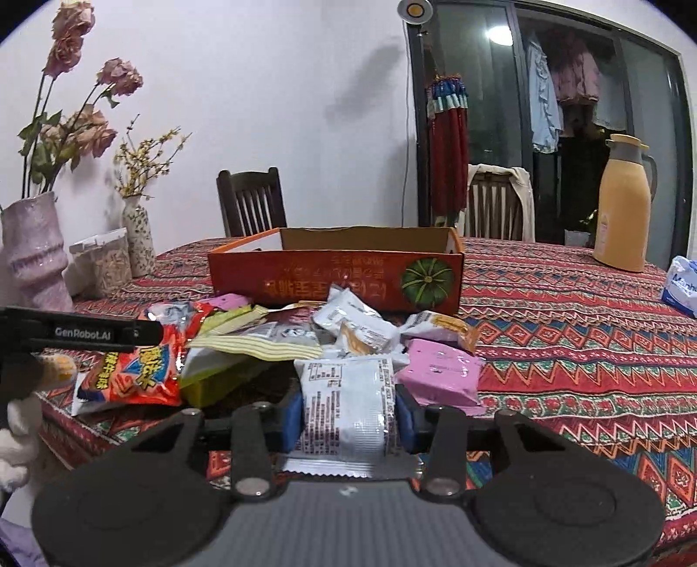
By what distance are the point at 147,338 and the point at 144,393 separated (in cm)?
6.1

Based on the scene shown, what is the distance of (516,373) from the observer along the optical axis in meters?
0.258

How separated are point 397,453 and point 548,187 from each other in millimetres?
3662

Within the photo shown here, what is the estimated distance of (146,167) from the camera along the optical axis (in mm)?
607

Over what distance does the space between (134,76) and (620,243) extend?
1.111m

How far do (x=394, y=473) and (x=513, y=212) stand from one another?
1.806 metres

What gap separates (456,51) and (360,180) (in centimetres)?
122.3

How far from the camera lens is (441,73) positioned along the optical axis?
5.522 ft

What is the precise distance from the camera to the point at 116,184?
0.630 m

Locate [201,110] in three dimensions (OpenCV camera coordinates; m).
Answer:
(-0.510, -0.702, 0.866)

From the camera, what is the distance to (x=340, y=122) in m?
1.871

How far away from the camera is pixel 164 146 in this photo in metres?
0.698

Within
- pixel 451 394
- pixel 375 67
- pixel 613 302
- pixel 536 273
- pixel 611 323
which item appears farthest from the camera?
pixel 375 67

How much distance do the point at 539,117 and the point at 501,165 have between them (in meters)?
0.681

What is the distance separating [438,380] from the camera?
22.6 centimetres

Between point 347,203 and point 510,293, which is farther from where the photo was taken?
point 347,203

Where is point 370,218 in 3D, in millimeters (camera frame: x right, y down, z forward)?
(137, -641, 2097)

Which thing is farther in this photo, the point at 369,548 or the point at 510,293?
the point at 510,293

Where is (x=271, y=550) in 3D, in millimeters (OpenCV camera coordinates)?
(-12, 36, 39)

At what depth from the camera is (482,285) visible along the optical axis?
18.41 inches

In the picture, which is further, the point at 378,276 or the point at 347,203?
the point at 347,203

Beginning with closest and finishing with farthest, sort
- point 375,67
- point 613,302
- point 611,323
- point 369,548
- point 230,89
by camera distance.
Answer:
point 369,548, point 611,323, point 613,302, point 230,89, point 375,67

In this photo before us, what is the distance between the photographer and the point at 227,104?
0.987 meters
